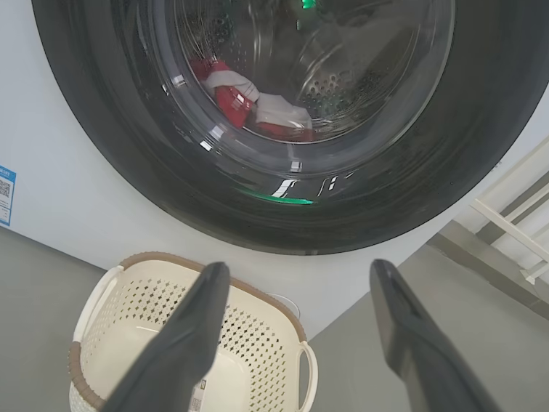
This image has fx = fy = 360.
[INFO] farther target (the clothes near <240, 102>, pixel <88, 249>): pixel <88, 249>
